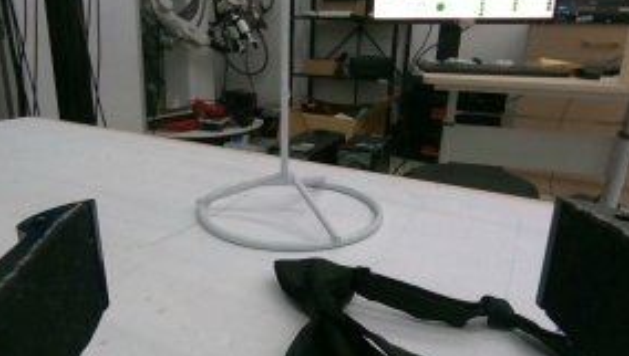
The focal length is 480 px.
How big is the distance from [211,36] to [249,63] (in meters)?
0.56

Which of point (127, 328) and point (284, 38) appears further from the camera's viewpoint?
point (284, 38)

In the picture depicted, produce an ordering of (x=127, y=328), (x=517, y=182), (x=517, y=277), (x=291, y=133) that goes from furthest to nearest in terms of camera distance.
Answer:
(x=291, y=133)
(x=517, y=182)
(x=517, y=277)
(x=127, y=328)

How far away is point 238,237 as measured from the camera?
0.31m

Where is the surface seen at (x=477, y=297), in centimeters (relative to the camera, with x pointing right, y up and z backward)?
(8.5, -6.3, -26.0)

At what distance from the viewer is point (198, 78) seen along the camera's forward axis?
3239mm

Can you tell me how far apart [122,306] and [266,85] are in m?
3.47

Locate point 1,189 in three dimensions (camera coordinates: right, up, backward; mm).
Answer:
(-265, -9, -383)

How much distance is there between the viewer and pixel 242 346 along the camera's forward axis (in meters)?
0.21

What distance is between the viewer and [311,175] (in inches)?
17.94

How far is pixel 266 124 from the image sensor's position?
3.42 metres

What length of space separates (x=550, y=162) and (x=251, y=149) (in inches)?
66.72

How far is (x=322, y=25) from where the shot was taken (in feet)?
11.27

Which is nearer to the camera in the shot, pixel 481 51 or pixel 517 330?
pixel 517 330

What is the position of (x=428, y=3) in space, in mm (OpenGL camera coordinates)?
(378, 589, -1690)

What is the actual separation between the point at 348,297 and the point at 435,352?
48 millimetres

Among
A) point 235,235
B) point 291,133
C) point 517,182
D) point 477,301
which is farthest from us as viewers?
point 291,133

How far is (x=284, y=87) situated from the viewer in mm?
330

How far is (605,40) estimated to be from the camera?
7.225 ft

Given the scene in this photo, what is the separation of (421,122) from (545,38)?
2.836 feet

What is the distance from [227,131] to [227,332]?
9.566ft

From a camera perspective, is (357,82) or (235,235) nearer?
(235,235)

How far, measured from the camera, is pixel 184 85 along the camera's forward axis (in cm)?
318.2
